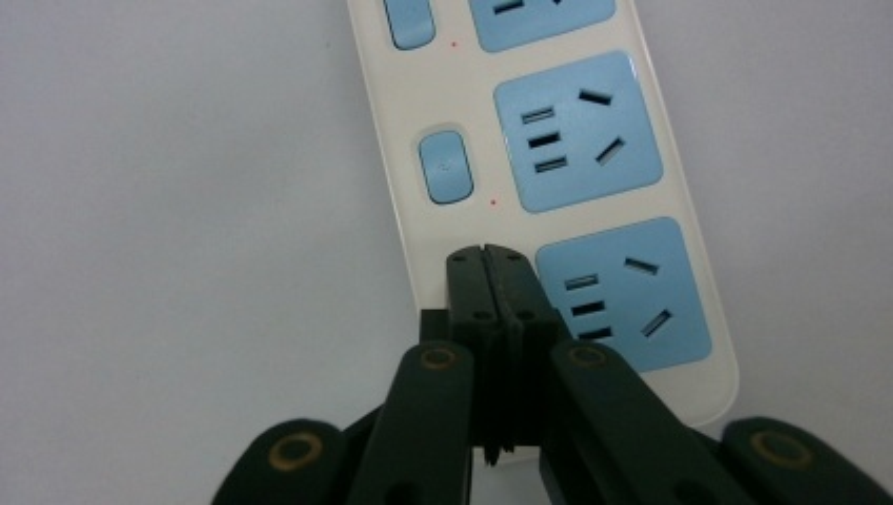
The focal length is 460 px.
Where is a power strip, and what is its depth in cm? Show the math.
Position in the image: (531, 156)
Edges: (403, 240), (683, 176)
Size in pixels = sqrt((683 - 403)**2 + (240 - 176)**2) = 287 px
Physical size ~ 6.9 cm
Distance from the camera = focal length * physical size / size in pixels = 460 * 6.9 / 287 = 11.1 cm
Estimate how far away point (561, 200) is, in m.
0.111
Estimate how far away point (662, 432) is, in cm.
5.6
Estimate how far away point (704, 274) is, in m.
0.106
